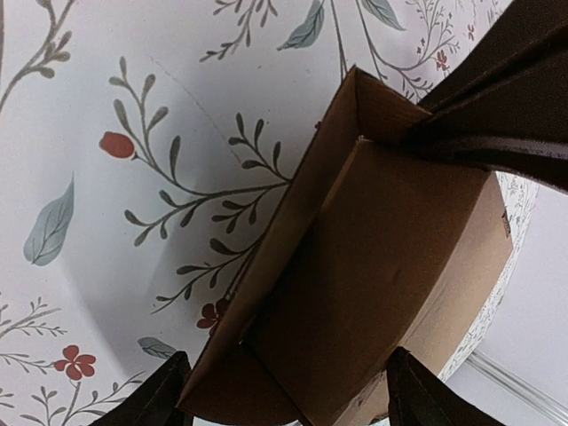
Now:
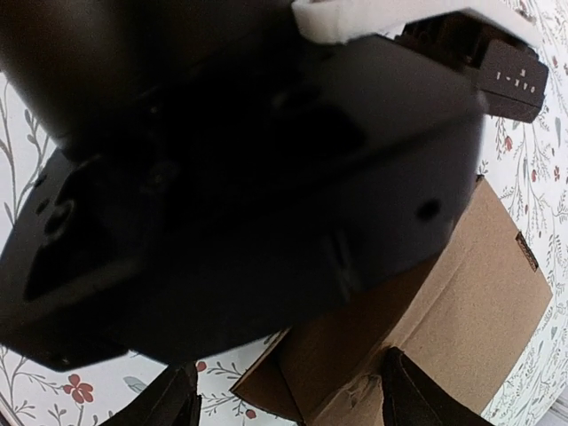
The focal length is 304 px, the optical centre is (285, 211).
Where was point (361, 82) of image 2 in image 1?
out of view
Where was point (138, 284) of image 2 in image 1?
out of view
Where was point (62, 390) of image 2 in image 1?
[53, 368]
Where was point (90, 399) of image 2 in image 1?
[91, 373]
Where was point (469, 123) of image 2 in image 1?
moved
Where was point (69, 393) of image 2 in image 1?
[62, 370]
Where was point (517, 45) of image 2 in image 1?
out of view
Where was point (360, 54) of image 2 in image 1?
out of view
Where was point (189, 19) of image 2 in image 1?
out of view
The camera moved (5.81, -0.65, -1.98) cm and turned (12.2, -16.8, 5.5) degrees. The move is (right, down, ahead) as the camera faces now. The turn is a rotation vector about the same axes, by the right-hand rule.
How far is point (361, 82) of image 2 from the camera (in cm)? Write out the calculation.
Same point in image 1: out of view, so can't triangulate
Estimated depth ≈ 2.8 cm
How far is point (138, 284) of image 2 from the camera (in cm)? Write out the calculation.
Same point in image 1: out of view, so can't triangulate
Estimated depth ≈ 2.3 cm
